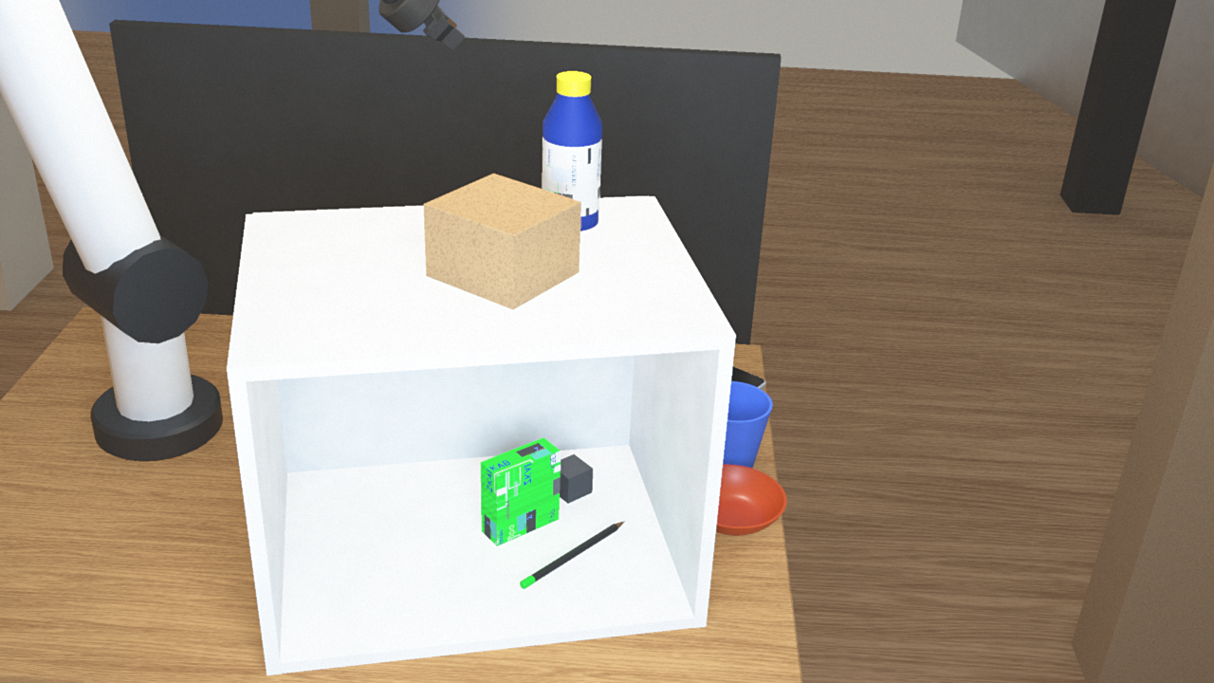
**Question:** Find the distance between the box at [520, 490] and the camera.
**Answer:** 1185mm

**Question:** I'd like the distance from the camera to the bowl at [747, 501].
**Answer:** 1288mm

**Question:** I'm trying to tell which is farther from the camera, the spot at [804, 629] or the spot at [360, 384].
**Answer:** the spot at [804, 629]

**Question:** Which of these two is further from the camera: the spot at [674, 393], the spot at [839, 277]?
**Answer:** the spot at [839, 277]

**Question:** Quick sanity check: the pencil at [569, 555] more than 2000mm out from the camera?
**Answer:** no

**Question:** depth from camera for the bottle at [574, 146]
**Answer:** 1098mm

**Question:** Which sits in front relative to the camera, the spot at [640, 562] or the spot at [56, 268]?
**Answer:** the spot at [640, 562]

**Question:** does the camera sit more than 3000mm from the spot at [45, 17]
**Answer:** no

